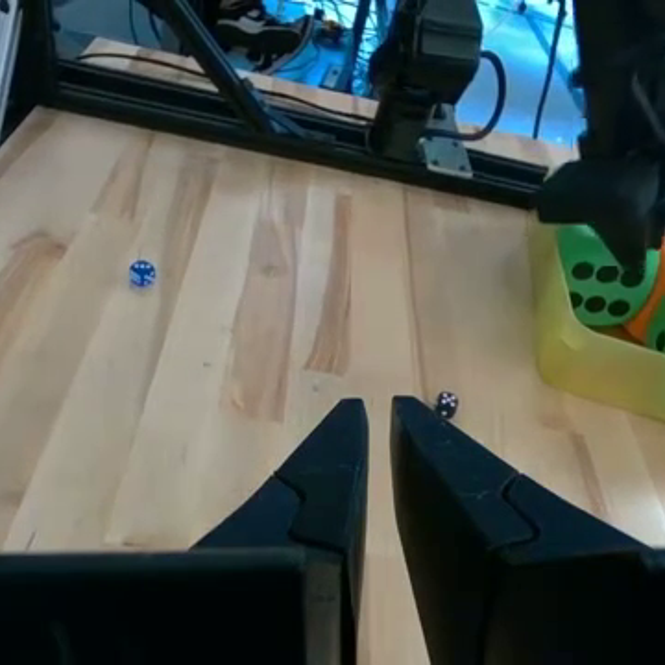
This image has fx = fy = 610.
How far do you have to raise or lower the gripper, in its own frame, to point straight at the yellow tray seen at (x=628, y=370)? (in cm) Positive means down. 13.1
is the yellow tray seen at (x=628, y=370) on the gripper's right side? yes
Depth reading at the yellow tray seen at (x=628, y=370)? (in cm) 45.1
